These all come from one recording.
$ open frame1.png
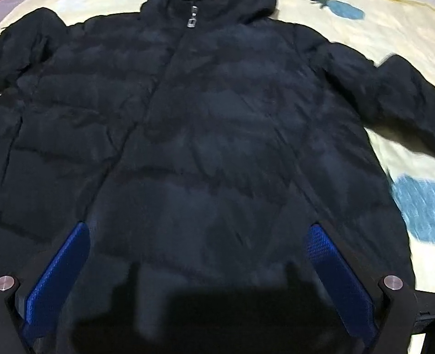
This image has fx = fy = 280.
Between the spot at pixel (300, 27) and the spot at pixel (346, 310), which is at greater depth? spot at pixel (300, 27)
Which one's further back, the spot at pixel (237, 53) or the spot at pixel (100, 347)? spot at pixel (237, 53)
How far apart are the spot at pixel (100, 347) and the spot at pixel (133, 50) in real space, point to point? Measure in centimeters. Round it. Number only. 36
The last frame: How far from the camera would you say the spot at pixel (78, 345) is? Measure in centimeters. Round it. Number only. 14
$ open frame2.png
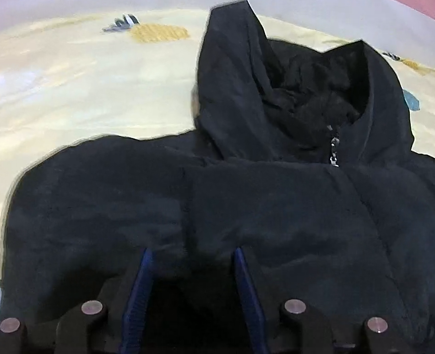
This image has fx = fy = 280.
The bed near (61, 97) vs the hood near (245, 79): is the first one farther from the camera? Yes
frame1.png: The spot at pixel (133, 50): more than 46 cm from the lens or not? No
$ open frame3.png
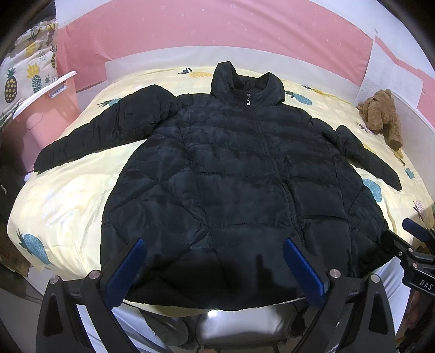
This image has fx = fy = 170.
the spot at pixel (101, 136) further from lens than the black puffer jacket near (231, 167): Yes
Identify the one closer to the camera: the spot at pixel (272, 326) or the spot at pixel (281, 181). spot at pixel (272, 326)
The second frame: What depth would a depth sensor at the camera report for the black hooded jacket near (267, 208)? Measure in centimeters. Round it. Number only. 15
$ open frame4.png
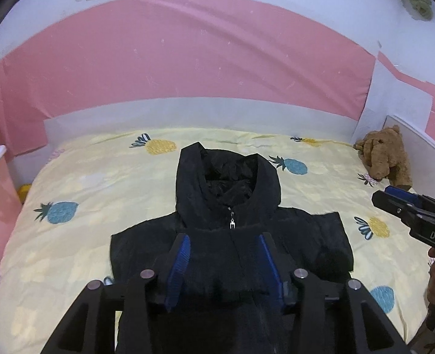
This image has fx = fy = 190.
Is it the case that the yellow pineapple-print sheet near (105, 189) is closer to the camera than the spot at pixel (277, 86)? Yes
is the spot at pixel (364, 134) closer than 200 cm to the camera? Yes
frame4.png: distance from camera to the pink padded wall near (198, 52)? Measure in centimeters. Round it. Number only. 58
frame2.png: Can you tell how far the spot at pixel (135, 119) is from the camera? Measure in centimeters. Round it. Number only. 30
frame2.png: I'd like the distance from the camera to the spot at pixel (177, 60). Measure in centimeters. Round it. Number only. 41
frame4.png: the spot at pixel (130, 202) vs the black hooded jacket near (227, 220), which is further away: spot at pixel (130, 202)
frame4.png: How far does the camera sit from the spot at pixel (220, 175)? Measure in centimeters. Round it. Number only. 54
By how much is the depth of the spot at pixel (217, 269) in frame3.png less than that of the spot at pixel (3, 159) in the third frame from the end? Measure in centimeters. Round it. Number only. 6
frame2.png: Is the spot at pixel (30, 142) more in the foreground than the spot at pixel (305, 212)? No
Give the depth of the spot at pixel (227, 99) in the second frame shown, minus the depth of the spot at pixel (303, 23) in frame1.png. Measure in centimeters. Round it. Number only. -25
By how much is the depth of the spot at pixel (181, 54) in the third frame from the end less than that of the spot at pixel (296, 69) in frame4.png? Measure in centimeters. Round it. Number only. 24
